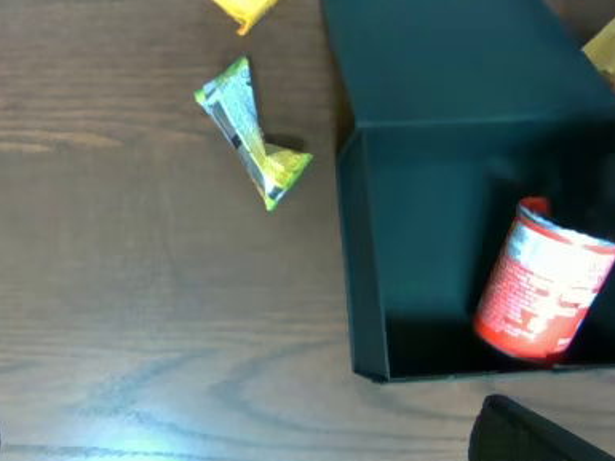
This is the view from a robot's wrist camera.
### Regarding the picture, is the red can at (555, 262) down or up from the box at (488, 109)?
Down

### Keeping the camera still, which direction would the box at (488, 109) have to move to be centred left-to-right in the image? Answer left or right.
Left

